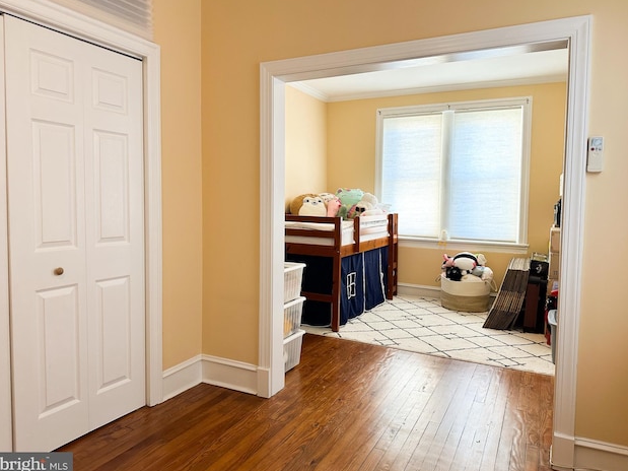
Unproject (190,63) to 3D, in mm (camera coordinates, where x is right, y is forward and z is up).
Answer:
(-755, 2794, 1049)

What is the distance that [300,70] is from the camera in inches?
101

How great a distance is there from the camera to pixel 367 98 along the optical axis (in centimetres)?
586

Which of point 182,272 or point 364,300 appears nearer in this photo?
point 182,272

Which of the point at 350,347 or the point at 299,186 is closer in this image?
the point at 350,347

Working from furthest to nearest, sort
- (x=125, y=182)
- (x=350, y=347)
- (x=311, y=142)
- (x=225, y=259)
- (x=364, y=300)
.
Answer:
(x=311, y=142), (x=364, y=300), (x=350, y=347), (x=225, y=259), (x=125, y=182)

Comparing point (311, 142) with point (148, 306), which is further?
point (311, 142)

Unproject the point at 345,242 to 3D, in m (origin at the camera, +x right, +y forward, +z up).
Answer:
(0.30, 4.30, -0.06)

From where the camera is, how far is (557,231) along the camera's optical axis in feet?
12.7

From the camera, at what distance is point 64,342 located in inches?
85.2

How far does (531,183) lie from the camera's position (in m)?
5.07

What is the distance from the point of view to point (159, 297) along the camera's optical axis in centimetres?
264

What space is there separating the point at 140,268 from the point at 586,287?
2229 mm

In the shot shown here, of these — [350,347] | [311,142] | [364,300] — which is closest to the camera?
[350,347]

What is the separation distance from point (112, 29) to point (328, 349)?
263 centimetres

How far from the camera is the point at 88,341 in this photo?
228cm

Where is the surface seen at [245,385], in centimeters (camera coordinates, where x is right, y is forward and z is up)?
(-43, 286, -93)

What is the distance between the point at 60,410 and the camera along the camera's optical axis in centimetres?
216

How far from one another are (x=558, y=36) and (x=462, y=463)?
1.94 metres

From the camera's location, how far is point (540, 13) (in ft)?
6.62

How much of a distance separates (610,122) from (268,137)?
170 centimetres

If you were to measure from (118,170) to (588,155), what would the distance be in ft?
7.35

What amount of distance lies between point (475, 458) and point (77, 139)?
238cm
